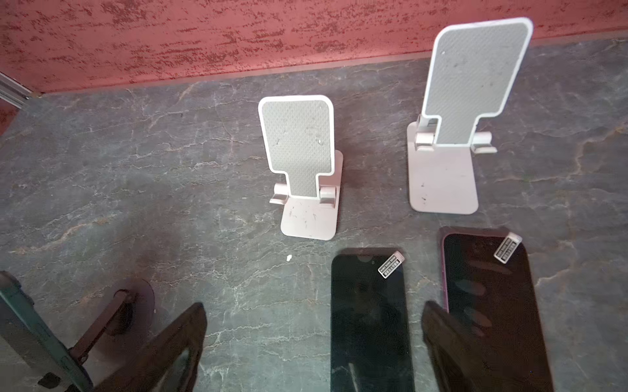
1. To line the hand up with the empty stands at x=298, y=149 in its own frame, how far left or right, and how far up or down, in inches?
Left: 0.3in / up: 1.1in.
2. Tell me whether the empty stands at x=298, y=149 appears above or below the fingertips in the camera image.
Above.
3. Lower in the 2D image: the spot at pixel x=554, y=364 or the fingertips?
The spot at pixel x=554, y=364.
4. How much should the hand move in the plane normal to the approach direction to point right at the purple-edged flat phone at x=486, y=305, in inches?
Right: 6.3in / down: 3.4in.
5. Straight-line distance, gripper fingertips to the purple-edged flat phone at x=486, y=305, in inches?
Roughly 7.6in.
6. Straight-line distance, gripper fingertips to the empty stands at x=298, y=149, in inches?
Roughly 5.5in.
